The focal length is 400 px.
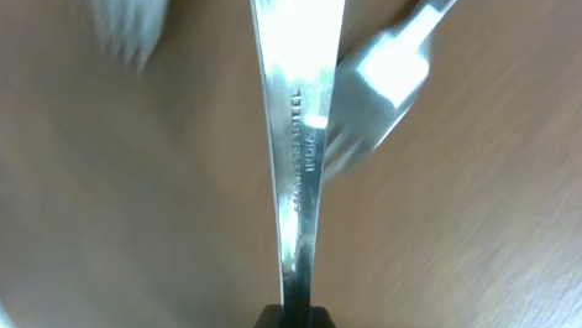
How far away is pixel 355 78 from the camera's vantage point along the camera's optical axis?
141 millimetres

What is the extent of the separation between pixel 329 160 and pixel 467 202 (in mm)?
56

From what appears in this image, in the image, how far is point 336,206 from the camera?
17.2cm

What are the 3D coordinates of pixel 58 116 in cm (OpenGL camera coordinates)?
(-11.0, 2.2, -18.9)

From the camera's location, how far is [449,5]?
0.401 feet

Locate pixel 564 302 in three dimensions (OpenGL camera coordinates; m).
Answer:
(0.116, -0.059, -0.167)

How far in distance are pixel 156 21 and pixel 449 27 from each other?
101mm

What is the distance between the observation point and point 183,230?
0.206 metres

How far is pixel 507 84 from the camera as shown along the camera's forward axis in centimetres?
12.9

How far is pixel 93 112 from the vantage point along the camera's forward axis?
0.181 m

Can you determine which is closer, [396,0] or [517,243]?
[396,0]

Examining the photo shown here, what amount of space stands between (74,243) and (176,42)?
153 millimetres

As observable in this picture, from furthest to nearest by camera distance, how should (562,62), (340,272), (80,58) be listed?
(340,272) → (80,58) → (562,62)

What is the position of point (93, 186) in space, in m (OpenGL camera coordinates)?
(-0.103, -0.012, -0.207)

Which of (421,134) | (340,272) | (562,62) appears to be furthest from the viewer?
(340,272)

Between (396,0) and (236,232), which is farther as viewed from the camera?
(236,232)

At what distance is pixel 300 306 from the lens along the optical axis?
0.090 metres

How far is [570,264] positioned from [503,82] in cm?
8.3

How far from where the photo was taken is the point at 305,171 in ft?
0.260

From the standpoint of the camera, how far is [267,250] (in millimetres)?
197

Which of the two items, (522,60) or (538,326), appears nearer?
(522,60)

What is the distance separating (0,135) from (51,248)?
7.9 centimetres

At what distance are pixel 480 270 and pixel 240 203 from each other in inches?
4.30
